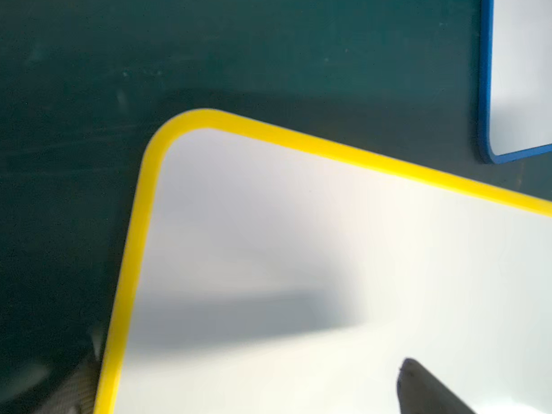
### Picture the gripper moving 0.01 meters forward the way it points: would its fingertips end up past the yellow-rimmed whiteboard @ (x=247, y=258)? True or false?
False

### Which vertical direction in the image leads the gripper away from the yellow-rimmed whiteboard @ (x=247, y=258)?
Down

